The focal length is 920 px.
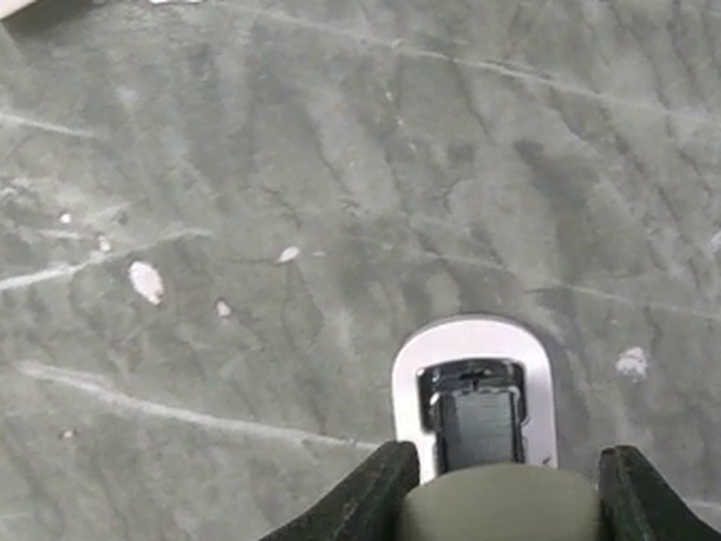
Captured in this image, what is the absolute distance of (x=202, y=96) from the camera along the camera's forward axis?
0.584ft

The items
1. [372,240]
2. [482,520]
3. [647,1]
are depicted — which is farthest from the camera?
[372,240]

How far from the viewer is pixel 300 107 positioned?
0.572 feet

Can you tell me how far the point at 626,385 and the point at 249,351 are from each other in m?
0.07

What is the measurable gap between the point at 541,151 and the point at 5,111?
98mm

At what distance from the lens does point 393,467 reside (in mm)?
133

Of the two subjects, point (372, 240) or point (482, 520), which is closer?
point (482, 520)

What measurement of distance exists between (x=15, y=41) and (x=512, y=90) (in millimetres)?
89

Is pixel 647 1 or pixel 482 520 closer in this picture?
pixel 482 520

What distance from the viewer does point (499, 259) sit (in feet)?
0.57

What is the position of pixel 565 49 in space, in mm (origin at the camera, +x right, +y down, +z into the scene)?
(36, -39, 162)

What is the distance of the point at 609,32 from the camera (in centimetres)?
15.9

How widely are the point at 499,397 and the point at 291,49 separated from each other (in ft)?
0.24

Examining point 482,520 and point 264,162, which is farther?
point 264,162

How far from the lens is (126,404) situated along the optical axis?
0.20 metres

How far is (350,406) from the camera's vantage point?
18.6cm

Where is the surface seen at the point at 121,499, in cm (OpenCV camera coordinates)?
(-4.9, 4.8, 20.1)

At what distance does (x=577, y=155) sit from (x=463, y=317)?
37 mm

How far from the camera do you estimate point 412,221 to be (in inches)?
6.88

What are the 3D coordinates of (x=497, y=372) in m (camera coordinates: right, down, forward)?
(0.027, 0.020, 0.177)

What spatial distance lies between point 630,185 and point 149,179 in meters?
0.09

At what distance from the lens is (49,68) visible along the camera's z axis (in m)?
0.18

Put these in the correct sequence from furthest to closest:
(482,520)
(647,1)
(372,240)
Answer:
(372,240), (647,1), (482,520)
